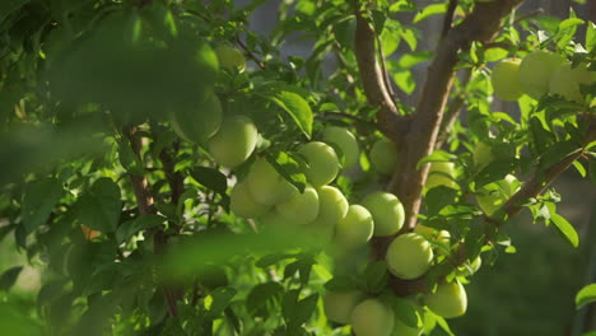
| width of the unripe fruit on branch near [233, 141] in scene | 4 centimetres |
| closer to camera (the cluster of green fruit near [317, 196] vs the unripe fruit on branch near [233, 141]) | the unripe fruit on branch |
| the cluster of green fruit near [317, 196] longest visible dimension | 15 centimetres |
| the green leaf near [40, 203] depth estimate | 82 centimetres |
